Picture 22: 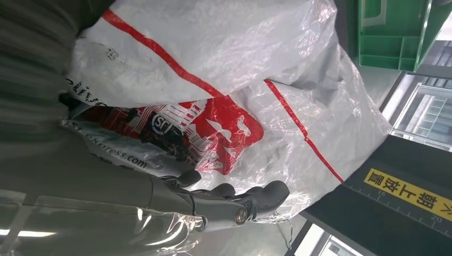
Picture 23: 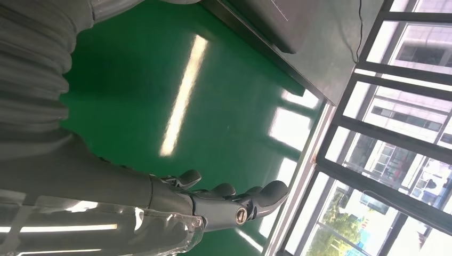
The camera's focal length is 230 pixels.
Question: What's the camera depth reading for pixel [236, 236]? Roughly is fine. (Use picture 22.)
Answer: Measured from the camera, pixel [236, 236] is 386 mm away.

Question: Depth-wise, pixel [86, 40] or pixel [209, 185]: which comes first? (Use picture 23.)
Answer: Of pixel [86, 40] and pixel [209, 185], nearest the camera position is pixel [86, 40].

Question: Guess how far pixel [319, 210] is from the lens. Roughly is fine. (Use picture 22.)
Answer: The estimated depth of pixel [319, 210] from the camera is 280 mm.

